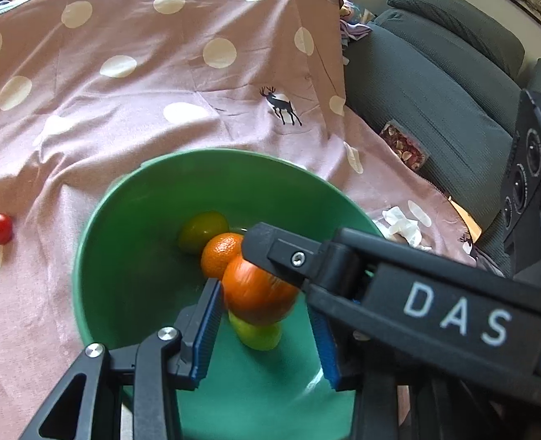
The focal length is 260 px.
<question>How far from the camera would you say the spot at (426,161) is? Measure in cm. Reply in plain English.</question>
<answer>From where the picture was taken, the spot at (426,161) is about 49.9 centimeters away.</answer>
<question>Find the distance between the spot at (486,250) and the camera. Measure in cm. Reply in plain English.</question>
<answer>The camera is separated from the spot at (486,250) by 47.6 centimeters.</answer>
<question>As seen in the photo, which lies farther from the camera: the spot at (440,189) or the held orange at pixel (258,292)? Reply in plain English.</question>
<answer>Comparing how far the spot at (440,189) and the held orange at pixel (258,292) are from the camera, the farther is the spot at (440,189).</answer>
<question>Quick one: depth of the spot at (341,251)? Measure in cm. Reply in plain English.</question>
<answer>The spot at (341,251) sits 5.3 centimeters from the camera.</answer>
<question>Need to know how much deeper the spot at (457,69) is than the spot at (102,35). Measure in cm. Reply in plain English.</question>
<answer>The depth of the spot at (457,69) minus the depth of the spot at (102,35) comes out to 22.1 centimeters.</answer>
